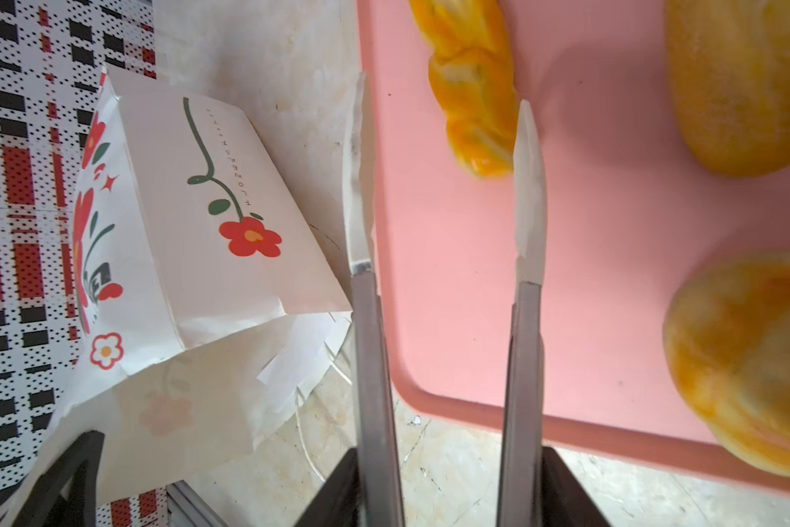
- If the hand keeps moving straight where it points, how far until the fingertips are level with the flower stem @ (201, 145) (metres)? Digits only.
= 0.224
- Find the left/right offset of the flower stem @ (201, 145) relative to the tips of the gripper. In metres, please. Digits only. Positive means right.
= -0.190
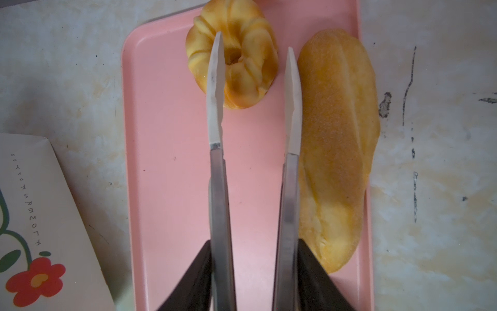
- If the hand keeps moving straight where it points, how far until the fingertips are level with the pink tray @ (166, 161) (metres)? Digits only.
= 0.129
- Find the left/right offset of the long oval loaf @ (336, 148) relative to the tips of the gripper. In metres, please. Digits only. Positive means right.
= 0.056
